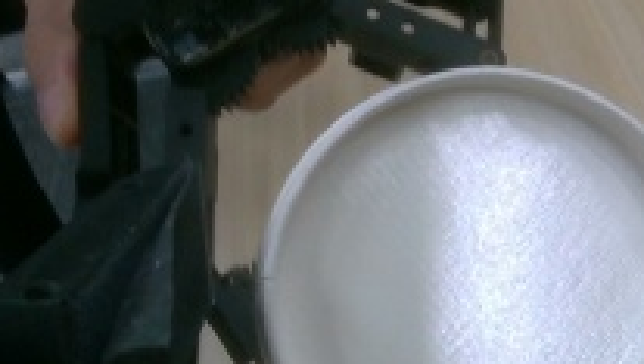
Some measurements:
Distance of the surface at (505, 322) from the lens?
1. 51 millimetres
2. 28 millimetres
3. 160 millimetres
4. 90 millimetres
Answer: 4
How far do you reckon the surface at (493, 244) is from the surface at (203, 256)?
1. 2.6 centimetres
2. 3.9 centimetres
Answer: 2
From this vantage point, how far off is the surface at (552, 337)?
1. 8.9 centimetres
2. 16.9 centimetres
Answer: 1
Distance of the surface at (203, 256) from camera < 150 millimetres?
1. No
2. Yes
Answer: 2
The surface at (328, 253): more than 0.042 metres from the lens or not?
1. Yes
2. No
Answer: 1
